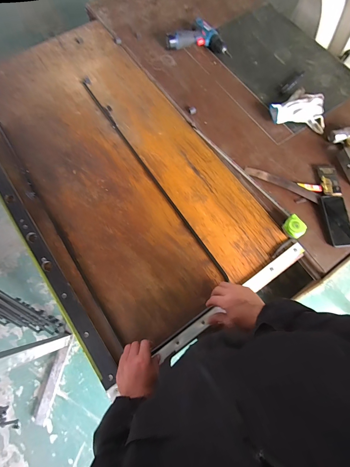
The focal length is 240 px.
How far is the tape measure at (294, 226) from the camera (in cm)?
70.0
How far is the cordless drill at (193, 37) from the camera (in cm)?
92.3
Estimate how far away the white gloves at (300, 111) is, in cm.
83.5
